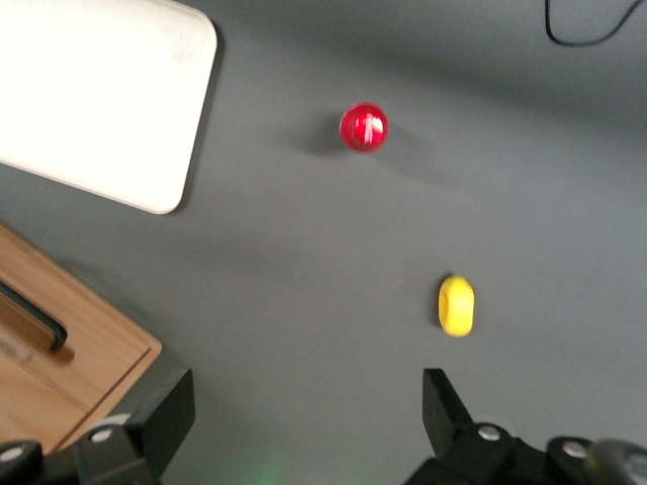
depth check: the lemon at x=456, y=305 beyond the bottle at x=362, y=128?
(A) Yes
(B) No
A
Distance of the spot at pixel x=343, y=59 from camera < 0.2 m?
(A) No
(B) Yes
A
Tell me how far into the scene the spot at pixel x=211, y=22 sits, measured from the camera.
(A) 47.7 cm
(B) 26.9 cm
A
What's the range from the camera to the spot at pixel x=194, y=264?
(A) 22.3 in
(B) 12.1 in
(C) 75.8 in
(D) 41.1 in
A
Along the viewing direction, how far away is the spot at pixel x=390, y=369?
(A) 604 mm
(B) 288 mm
A
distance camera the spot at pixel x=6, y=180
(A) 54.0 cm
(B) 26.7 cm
A
